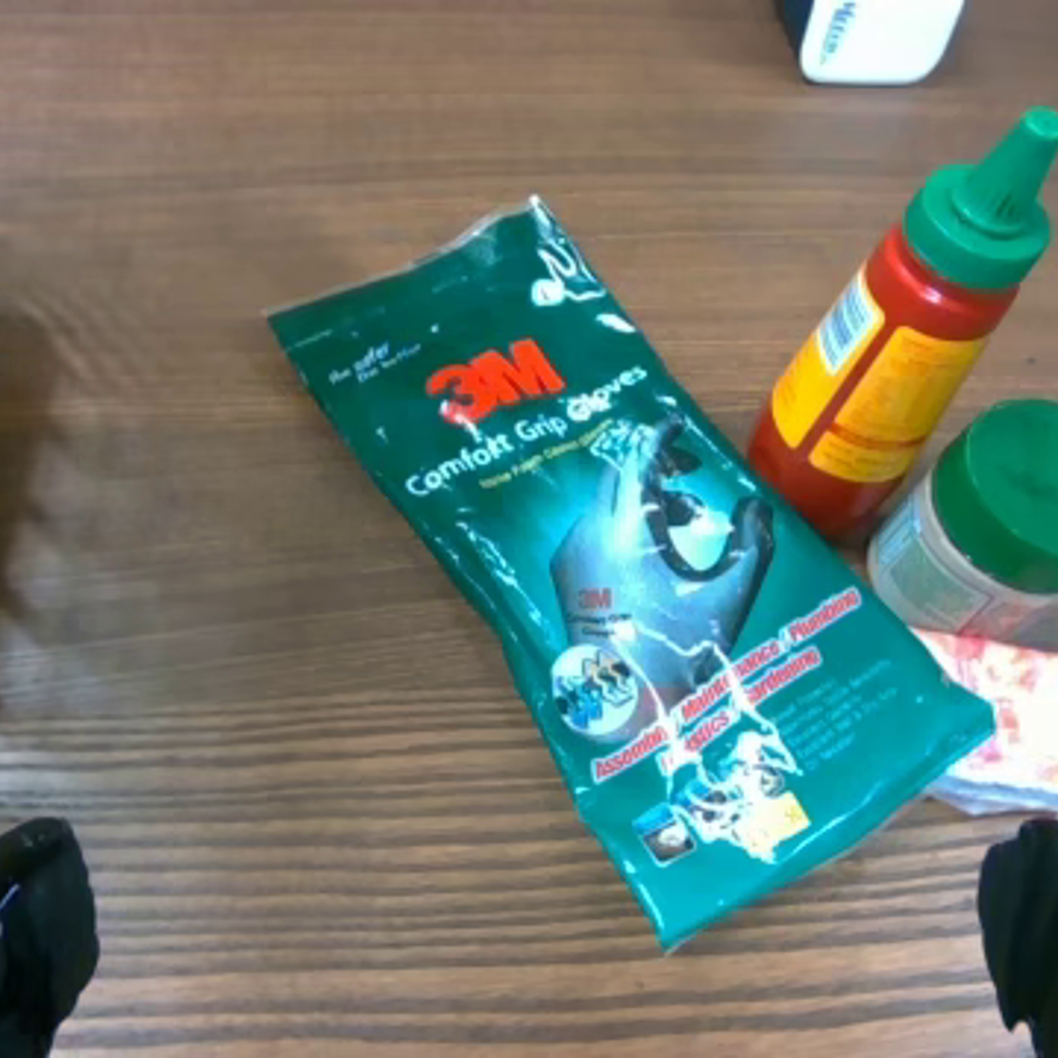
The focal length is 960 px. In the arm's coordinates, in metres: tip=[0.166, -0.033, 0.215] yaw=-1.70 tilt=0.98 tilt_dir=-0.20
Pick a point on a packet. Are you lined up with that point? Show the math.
Packet: pixel (747, 709)
Where the gripper would land if lowered straight down: (460, 1005)
Gap right in the picture ≈ 0.091 m
Gap up in the picture ≈ 0.090 m
Picture right, in the arm's axes = (cos(yaw), sin(yaw)) = (cos(-1.70), sin(-1.70)) = (-0.129, -0.992)
Picture up, in the arm's axes = (-sin(yaw), cos(yaw)) = (0.992, -0.129)
Move = gap right × picture right + gap up × picture up = 0.091 × (-0.129, -0.992) + 0.090 × (0.992, -0.129) = (0.078, -0.102) m
New position = tip + move = (0.166, -0.033) + (0.078, -0.102) = (0.244, -0.135) m
Length of the move = √(0.078² + (-0.102)²) = 0.128 m
Lined up (within 0.02 m)? 0.128 ≥ 0.02, so no
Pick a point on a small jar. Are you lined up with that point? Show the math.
Small jar: pixel (1024, 515)
Where the gripper would land if lowered straight down: (460, 1005)
Gap right in the picture ≈ 0.171 m
Gap up in the picture ≈ 0.141 m
Picture right, in the arm's axes = (cos(yaw), sin(yaw)) = (cos(-1.70), sin(-1.70)) = (-0.129, -0.992)
Picture up, in the arm's axes = (-sin(yaw), cos(yaw)) = (0.992, -0.129)
Move = gap right × picture right + gap up × picture up = 0.171 × (-0.129, -0.992) + 0.141 × (0.992, -0.129) = (0.118, -0.188) m
New position = tip + move = (0.166, -0.033) + (0.118, -0.188) = (0.284, -0.221) m
Length of the move = √(0.118² + (-0.188)²) = 0.222 m
Lined up (within 0.02 m)? 0.222 ≥ 0.02, so no
